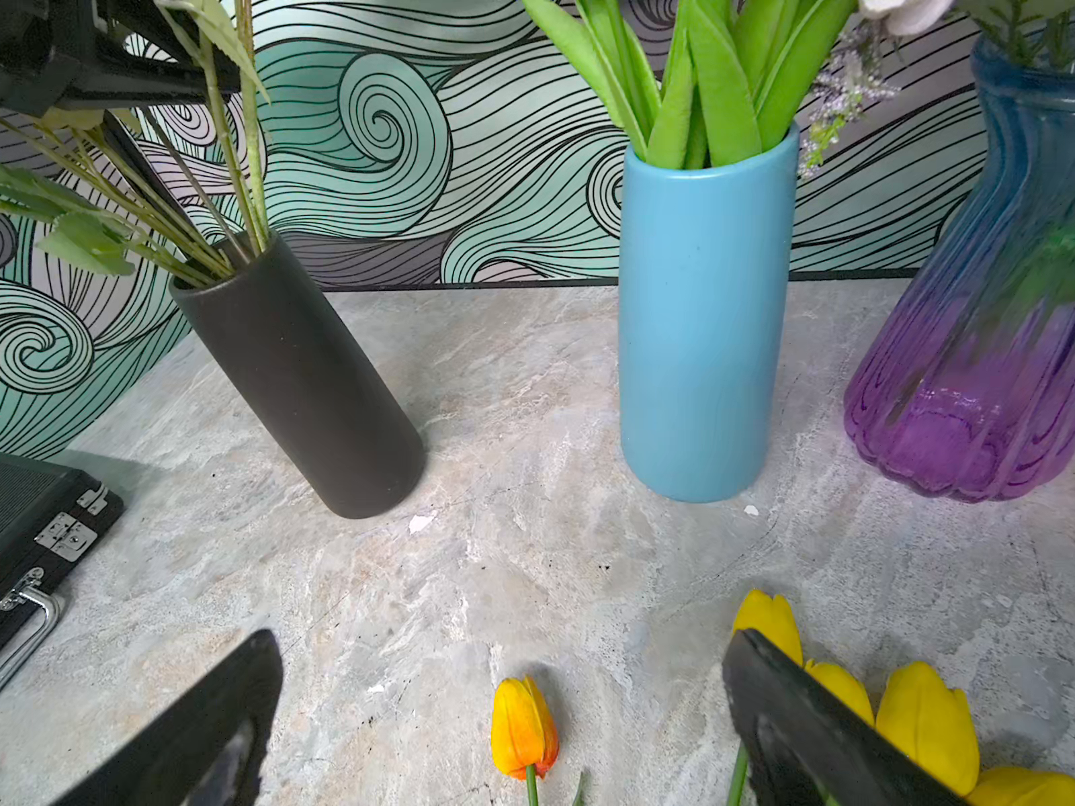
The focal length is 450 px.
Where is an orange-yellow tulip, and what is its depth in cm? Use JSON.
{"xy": [522, 737], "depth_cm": 23.4}
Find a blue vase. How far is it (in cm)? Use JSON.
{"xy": [706, 222], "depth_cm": 20.1}
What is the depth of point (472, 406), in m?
0.454
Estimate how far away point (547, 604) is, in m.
0.307
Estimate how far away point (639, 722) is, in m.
0.251
